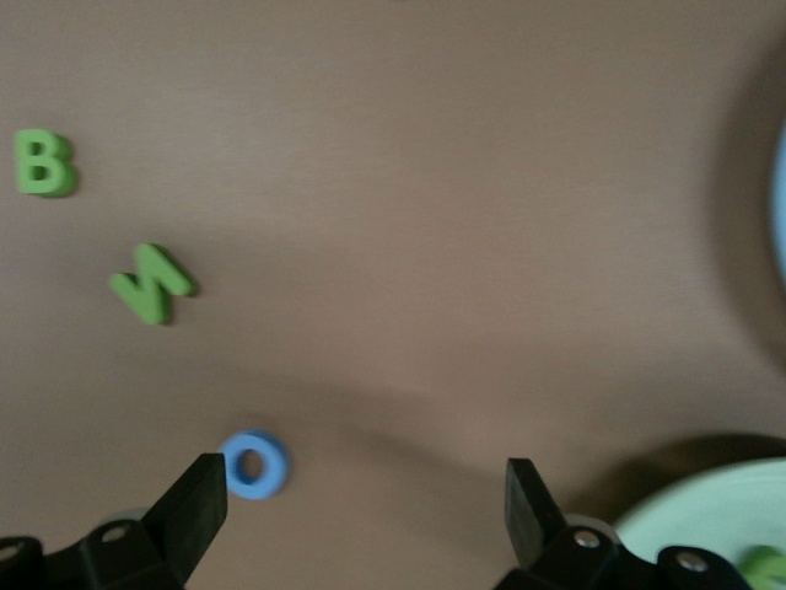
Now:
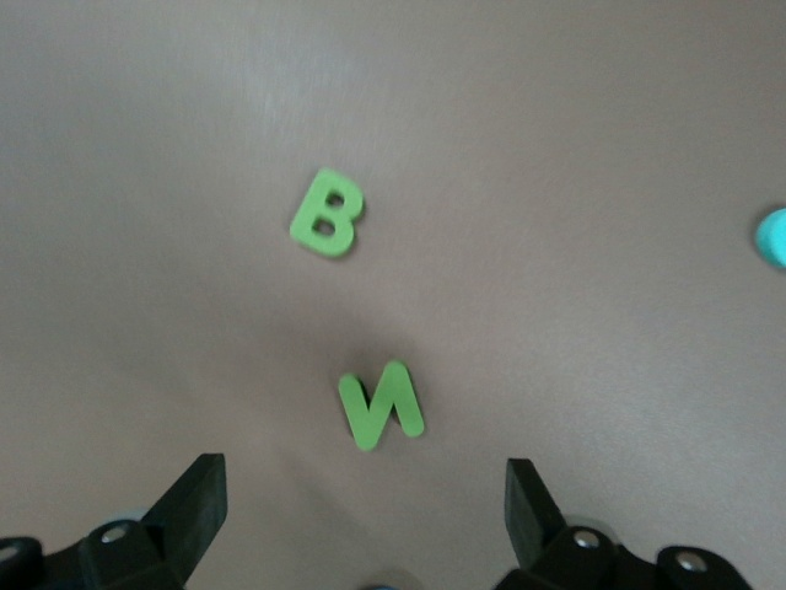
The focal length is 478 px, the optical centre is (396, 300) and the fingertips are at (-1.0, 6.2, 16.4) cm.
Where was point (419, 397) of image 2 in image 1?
[176, 261]
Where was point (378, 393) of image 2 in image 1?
[140, 275]
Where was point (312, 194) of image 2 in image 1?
[20, 155]
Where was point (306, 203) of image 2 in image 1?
[16, 162]
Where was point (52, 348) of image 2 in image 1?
out of view
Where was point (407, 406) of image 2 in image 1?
[164, 272]
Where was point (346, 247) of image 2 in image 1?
[64, 178]
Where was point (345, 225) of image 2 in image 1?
[53, 162]
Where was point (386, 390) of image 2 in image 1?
[143, 269]
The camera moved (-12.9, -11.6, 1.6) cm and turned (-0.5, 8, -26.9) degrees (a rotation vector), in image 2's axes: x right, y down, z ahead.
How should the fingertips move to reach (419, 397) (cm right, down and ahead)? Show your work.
Match in image 1: (176, 261)
Lens distortion: small
With the camera's turn undone = (176, 261) rotated by (0.5, -8, 26.9) degrees = (138, 135)
Shift in x = 138 - 419 = -281 px
Pixels from centre = 138 - 396 = -258 px
Depth = (focal length * move right - pixels from centre * move ahead) / shift = (478 * (-12.9) - (-258) * 1.6) / (-281) = (-6166.2 - (-412.8)) / (-281) = -5753.4 / (-281) = 20.5 cm
Right of the camera = (x - centre x) * depth / focal length = (419 - 396) * 20.5 / 478 = 1.0 cm
Down from the camera = (y - centre y) * depth / focal length = (397 - 300) * 20.5 / 478 = 4.2 cm
From the fingertips = (right, down, depth) - fingertips = (1.0, 4.2, 20.5) - (-1.0, 6.2, 16.4) = (2.0, -2.0, 4.1) cm
Is that point where the fingertips would close? no
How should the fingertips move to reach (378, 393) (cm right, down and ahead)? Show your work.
Match in image 1: (140, 275)
Lens distortion: small
With the camera's turn undone = (140, 275) rotated by (0.5, -8, 26.9) degrees = (94, 129)
Shift in x = 94 - 378 = -284 px
Pixels from centre = 94 - 396 = -302 px
Depth = (focal length * move right - pixels from centre * move ahead) / shift = (478 * (-12.9) - (-302) * 1.6) / (-284) = (-6166.2 - (-483.2)) / (-284) = -5683 / (-284) = 20.0 cm
Right of the camera = (x - centre x) * depth / focal length = (378 - 396) * 20.0 / 478 = -0.8 cm
Down from the camera = (y - centre y) * depth / focal length = (393 - 300) * 20.0 / 478 = 3.9 cm
From the fingertips = (right, down, depth) - fingertips = (-0.8, 3.9, 20.0) - (-1.0, 6.2, 16.4) = (0.2, -2.3, 3.6) cm
Is that point where the fingertips would close? no
